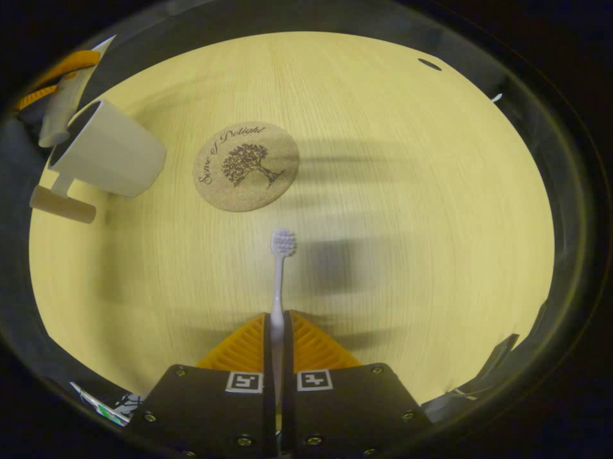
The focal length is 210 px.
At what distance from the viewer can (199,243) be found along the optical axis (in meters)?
0.15

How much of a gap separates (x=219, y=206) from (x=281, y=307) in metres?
0.10

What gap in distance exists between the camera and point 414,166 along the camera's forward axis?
159 millimetres

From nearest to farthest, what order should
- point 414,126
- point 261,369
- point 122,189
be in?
1. point 261,369
2. point 122,189
3. point 414,126

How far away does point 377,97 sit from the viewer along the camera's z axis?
17.5cm

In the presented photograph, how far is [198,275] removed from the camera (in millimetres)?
142

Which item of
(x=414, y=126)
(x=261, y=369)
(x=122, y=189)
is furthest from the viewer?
(x=414, y=126)

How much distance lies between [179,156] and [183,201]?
0.190ft

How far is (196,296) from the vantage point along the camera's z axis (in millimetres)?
139

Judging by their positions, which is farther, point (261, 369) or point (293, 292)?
point (293, 292)

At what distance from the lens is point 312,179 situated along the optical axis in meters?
0.16

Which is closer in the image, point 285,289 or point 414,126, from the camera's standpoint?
point 285,289

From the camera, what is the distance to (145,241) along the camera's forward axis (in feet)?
0.48

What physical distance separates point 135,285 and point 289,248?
0.16 meters

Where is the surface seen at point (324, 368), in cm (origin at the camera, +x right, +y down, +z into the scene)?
(1.2, 7.4, 7.6)

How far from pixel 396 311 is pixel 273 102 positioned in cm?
24.7

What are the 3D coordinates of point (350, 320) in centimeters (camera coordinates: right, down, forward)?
(3.6, 7.7, 13.8)

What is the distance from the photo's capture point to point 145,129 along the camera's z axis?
0.398 ft

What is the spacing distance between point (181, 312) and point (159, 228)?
88mm

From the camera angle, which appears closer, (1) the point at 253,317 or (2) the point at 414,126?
(1) the point at 253,317

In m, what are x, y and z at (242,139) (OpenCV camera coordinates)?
(-0.054, -0.092, 0.160)

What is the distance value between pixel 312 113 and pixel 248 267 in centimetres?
16.9

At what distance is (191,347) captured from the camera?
0.425 ft
